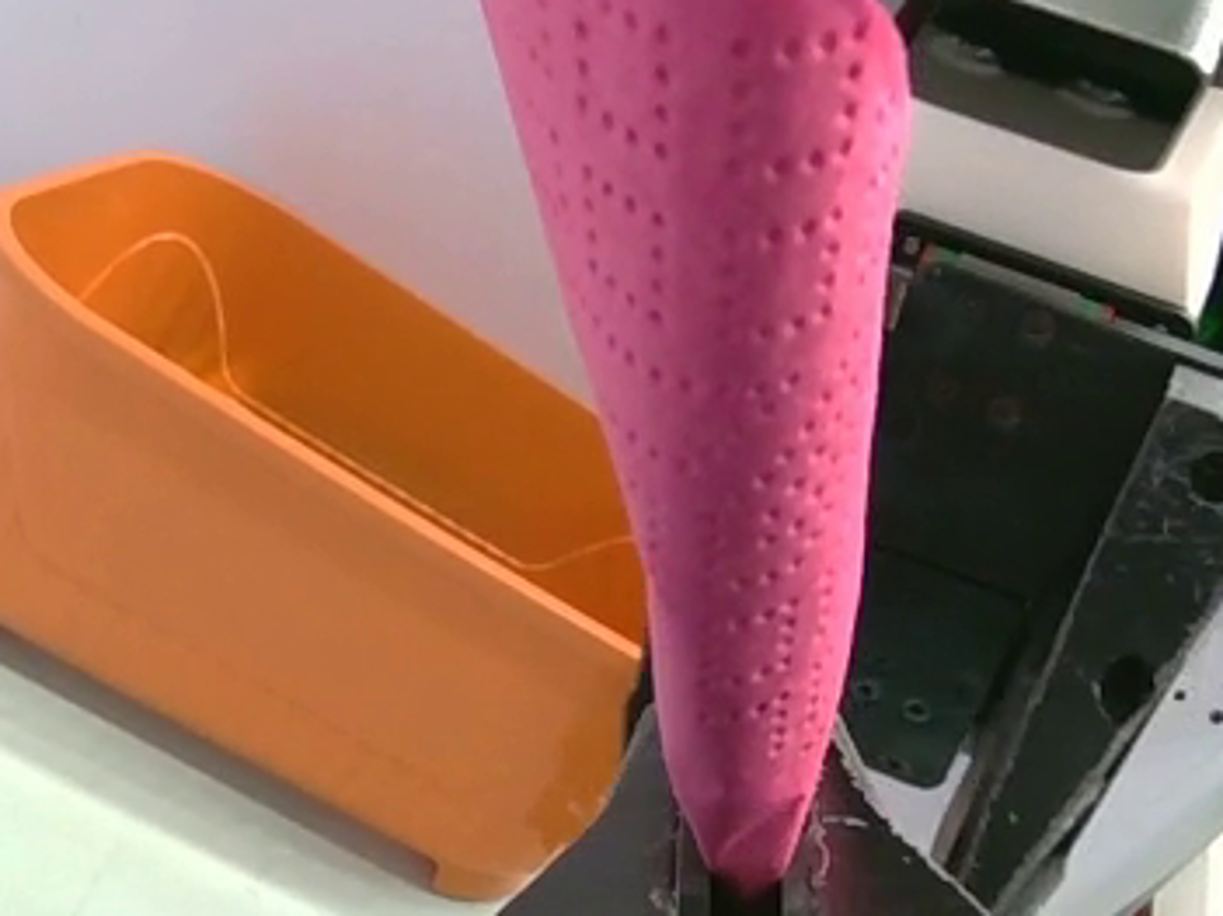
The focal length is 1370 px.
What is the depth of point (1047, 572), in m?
0.20
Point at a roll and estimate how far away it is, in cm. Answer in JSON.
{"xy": [719, 353], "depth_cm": 7.4}
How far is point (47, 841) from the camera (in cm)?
53.6
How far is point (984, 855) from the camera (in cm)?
20.0
